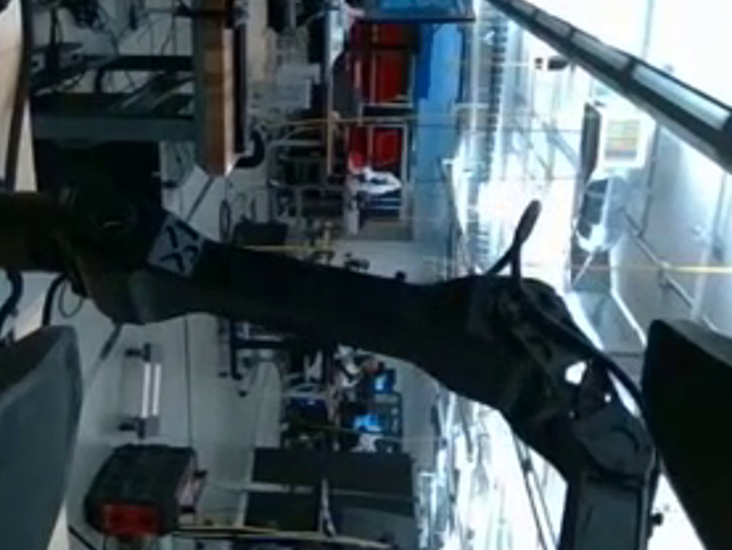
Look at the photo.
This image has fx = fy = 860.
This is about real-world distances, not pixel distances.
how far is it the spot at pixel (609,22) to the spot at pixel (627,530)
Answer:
Approximately 4.68m.
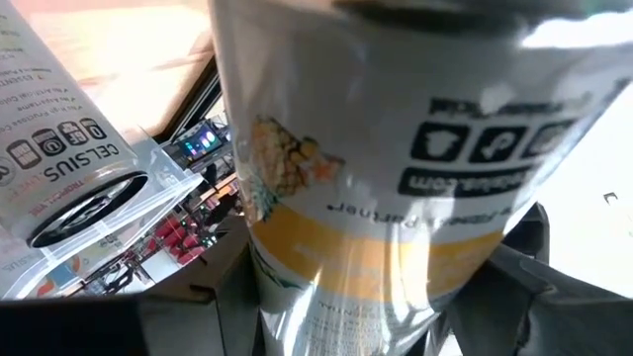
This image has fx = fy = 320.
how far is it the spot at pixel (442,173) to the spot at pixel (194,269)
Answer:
Approximately 0.05m.
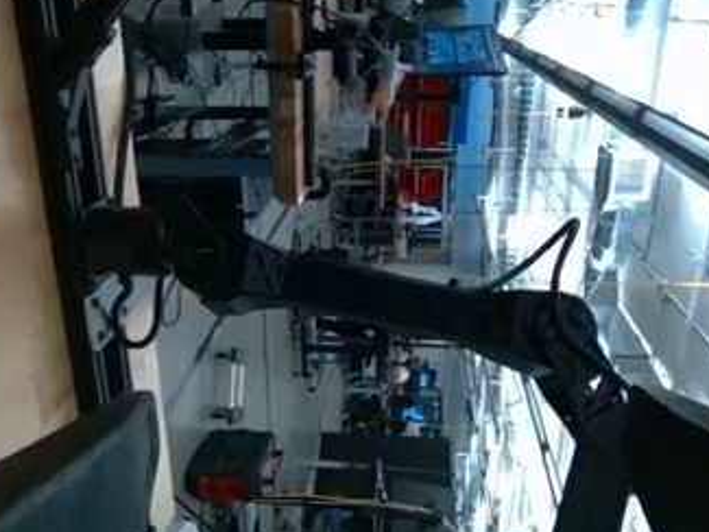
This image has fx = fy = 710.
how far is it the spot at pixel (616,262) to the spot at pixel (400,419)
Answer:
Approximately 1.85m.
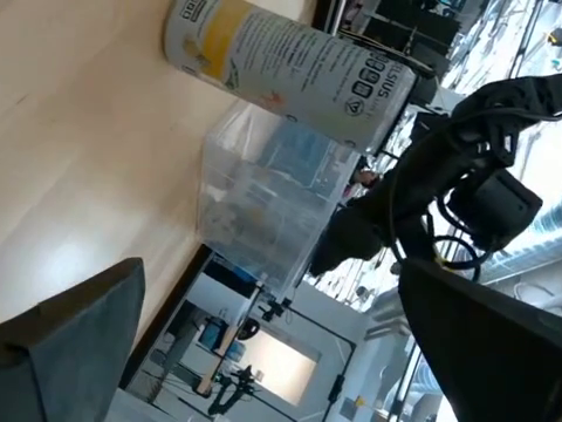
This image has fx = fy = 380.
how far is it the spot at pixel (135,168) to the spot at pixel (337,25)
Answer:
Approximately 0.51m.
